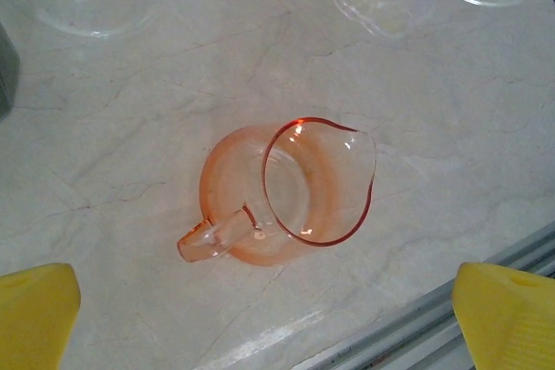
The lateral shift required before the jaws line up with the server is 2.1 centimetres right.
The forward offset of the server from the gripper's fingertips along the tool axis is 18.7 centimetres.
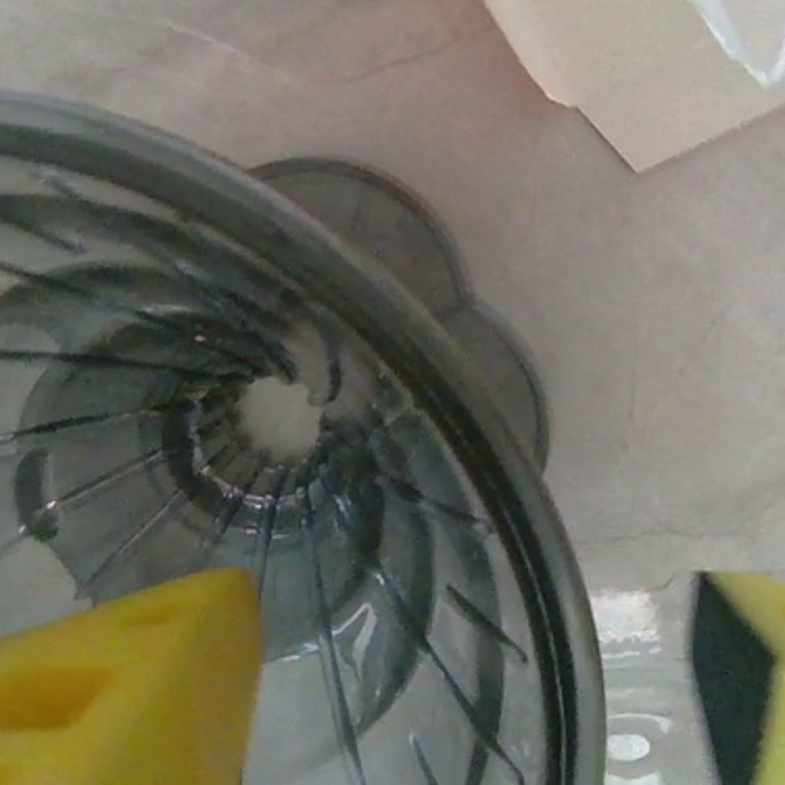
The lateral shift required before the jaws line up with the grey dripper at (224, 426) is 4.5 centimetres left.
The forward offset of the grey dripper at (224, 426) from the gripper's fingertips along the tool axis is 5.6 centimetres.
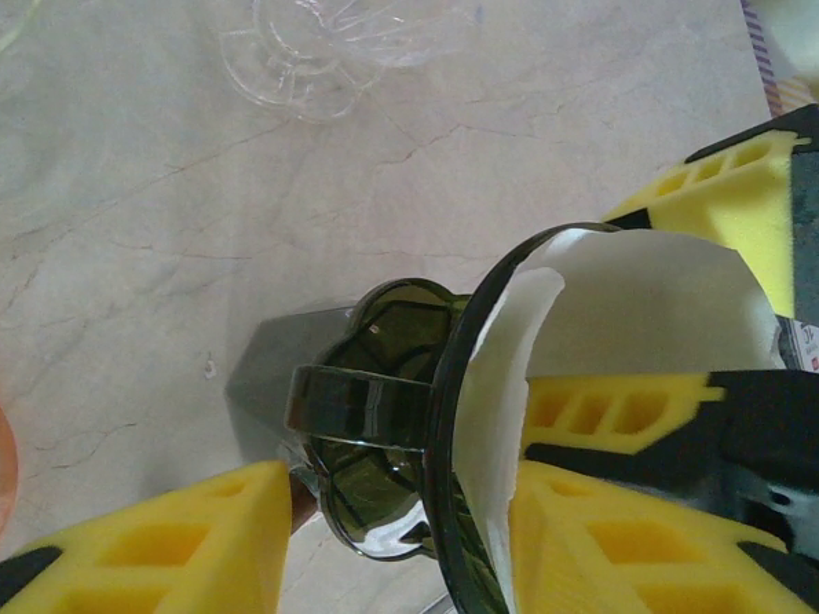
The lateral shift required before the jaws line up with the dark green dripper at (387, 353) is 0.2 centimetres left.
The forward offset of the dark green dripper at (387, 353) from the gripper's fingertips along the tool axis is 7.5 centimetres.
